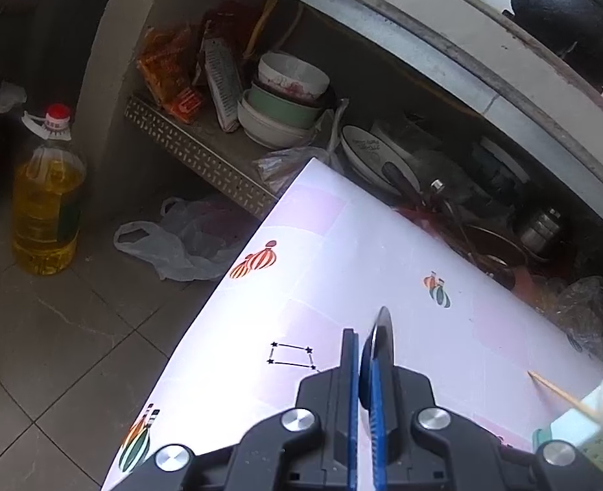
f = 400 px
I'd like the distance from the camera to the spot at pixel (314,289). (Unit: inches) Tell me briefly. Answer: The camera sees the spot at pixel (314,289) at a depth of 13.4 in.
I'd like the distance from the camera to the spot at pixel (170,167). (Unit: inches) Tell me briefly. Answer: The camera sees the spot at pixel (170,167) at a depth of 40.5 in.
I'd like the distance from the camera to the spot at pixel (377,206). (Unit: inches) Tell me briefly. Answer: The camera sees the spot at pixel (377,206) at a depth of 20.4 in.
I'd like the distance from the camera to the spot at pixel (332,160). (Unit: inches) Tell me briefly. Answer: The camera sees the spot at pixel (332,160) at a depth of 27.6 in.
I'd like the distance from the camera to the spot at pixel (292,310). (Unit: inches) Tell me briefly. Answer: The camera sees the spot at pixel (292,310) at a depth of 12.3 in.
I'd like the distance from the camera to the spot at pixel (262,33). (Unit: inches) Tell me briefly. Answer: The camera sees the spot at pixel (262,33) at a depth of 35.0 in.
